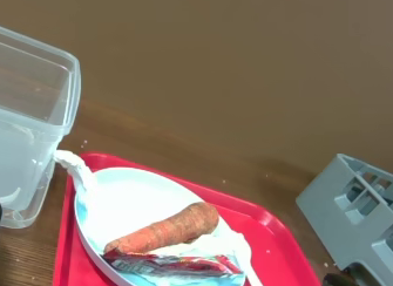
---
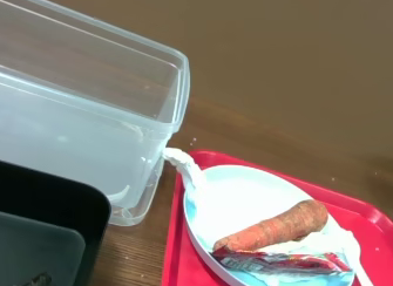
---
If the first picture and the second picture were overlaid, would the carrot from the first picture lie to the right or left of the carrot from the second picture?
left
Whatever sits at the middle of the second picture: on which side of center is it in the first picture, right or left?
left
